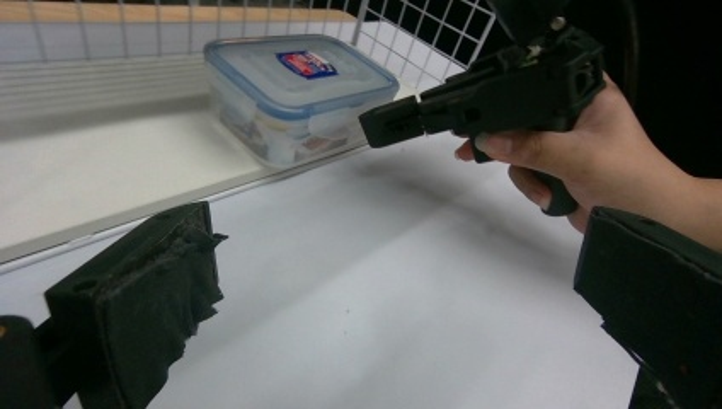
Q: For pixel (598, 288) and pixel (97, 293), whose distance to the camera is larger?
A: Pixel (598, 288).
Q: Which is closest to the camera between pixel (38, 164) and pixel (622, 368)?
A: Pixel (38, 164).
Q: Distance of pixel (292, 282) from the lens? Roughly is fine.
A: 21 cm.
